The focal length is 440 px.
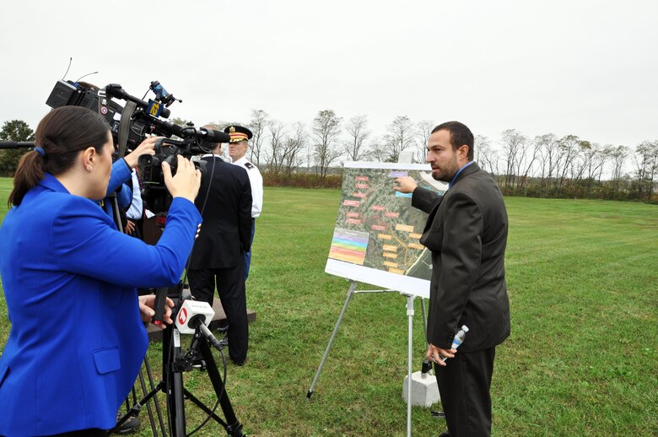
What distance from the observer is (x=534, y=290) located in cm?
899

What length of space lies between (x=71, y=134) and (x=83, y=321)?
2.14 ft

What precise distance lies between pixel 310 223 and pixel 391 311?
43.9ft

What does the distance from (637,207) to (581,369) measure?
48.3 m

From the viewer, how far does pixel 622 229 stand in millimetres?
24391

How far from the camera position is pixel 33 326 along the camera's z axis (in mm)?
1476

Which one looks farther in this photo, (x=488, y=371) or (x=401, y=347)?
(x=401, y=347)

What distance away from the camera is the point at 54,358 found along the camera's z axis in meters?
1.47

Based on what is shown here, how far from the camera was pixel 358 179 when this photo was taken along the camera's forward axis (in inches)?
162

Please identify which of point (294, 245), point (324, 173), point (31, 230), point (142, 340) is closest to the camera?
point (31, 230)

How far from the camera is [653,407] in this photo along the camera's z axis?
4188 millimetres

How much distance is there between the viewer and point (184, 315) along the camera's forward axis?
88.7 inches

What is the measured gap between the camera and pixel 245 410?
379 cm

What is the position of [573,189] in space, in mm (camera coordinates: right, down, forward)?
(31793, -3789, 57062)

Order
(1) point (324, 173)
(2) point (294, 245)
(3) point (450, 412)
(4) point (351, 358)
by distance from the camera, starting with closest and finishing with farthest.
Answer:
(3) point (450, 412) → (4) point (351, 358) → (2) point (294, 245) → (1) point (324, 173)

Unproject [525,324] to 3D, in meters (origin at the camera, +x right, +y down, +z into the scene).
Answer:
(2.99, 1.61, 6.67)

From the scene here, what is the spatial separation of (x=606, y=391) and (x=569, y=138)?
71.9 metres

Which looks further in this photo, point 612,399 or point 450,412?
point 612,399

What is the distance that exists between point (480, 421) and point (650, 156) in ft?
238

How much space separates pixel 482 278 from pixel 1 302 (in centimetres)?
657

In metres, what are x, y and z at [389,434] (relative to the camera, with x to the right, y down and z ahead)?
(0.49, 1.75, 3.54)

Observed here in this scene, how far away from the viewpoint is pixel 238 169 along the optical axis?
183 inches

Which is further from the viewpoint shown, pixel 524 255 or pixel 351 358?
pixel 524 255
